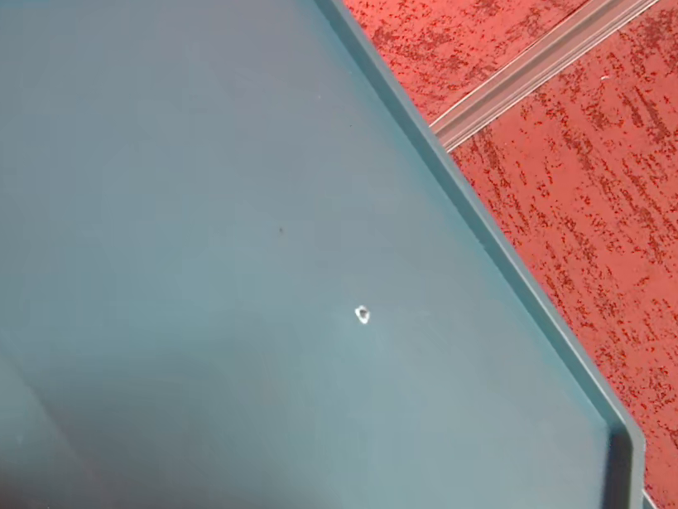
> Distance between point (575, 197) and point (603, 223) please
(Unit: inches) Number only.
1.5
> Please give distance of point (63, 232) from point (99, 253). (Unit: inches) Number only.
0.3
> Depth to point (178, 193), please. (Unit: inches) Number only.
4.7
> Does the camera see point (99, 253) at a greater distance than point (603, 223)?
nope
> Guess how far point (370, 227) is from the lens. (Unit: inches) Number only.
6.7
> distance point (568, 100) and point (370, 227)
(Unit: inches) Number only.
25.3
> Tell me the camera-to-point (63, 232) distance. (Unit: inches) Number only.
3.6
